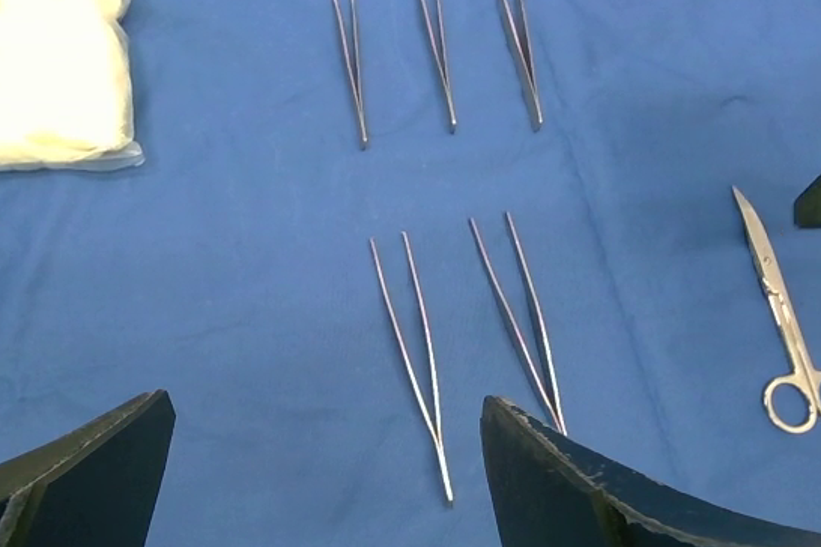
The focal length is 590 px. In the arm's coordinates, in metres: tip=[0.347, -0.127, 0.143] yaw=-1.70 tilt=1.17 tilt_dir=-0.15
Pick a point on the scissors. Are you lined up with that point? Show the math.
Scissors: at (803, 379)
Spot straight below the gripper: (321, 456)
Gap right in the image ≈ 0.243 m
Gap up in the image ≈ 0.039 m
Image right, in the arm's axes = (cos(yaw), sin(yaw)) = (cos(-1.70), sin(-1.70)) = (-0.129, -0.992)
Image up, in the arm's axes = (-sin(yaw), cos(yaw)) = (0.992, -0.129)
Move = gap right × image right + gap up × image up = 0.243 × (-0.129, -0.992) + 0.039 × (0.992, -0.129) = (0.007, -0.246) m
New position = tip + move = (0.347, -0.127) + (0.007, -0.246) = (0.354, -0.373) m
Distance to move = √(0.007² + (-0.246)²) = 0.246 m
Lined up (within 0.02 m)? 0.246 ≥ 0.02, so no
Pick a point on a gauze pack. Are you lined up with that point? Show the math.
Gauze pack: at (48, 93)
Spot straight below the gripper: (321, 456)
Gap right in the image ≈ -0.136 m
Gap up in the image ≈ 0.167 m
Image right, in the arm's axes = (cos(yaw), sin(yaw)) = (cos(-1.70), sin(-1.70)) = (-0.129, -0.992)
Image up, in the arm's axes = (-sin(yaw), cos(yaw)) = (0.992, -0.129)
Move = gap right × image right + gap up × image up = -0.136 × (-0.129, -0.992) + 0.167 × (0.992, -0.129) = (0.183, 0.113) m
New position = tip + move = (0.347, -0.127) + (0.183, 0.113) = (0.530, -0.014) m
Distance to move = √(0.183² + 0.113²) = 0.215 m
Lined up (within 0.02 m)? 0.215 ≥ 0.02, so no
